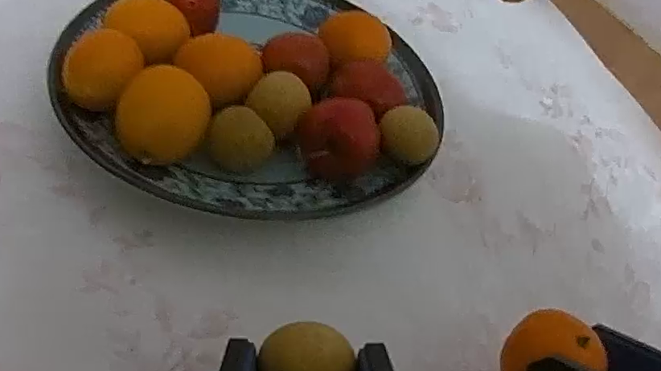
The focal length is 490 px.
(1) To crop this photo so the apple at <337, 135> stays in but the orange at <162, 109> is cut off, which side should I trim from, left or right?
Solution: left
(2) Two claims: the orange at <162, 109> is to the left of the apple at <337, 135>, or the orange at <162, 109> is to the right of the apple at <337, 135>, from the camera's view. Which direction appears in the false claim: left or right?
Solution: right
